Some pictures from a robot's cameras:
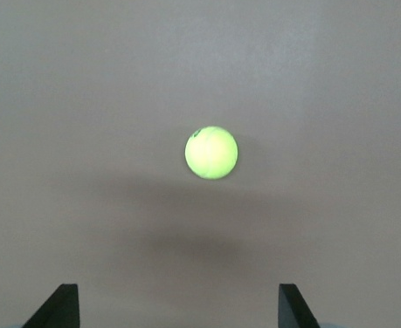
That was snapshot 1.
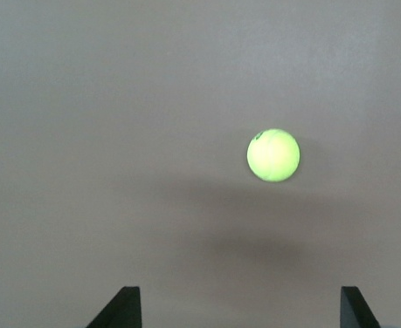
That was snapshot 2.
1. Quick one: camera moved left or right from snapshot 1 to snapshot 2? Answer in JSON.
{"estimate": "left"}
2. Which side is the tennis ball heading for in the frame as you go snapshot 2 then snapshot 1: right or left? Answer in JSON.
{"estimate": "left"}
